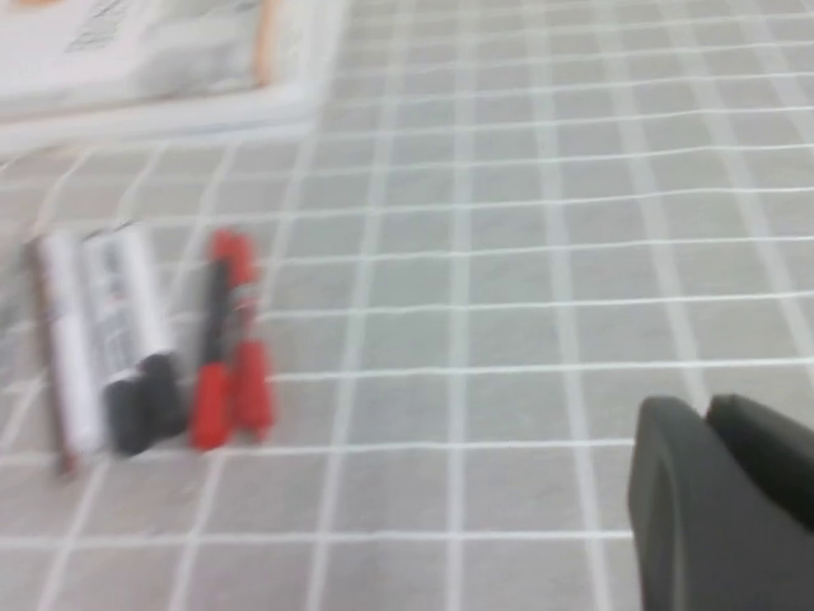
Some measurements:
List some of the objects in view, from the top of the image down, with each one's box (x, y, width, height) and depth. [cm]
- white tray: [0, 0, 346, 154], 47.9 cm
- red pen: [191, 229, 42, 222], 31.2 cm
- red pen: [230, 233, 43, 207], 31.5 cm
- brown pencil: [27, 235, 52, 240], 38.8 cm

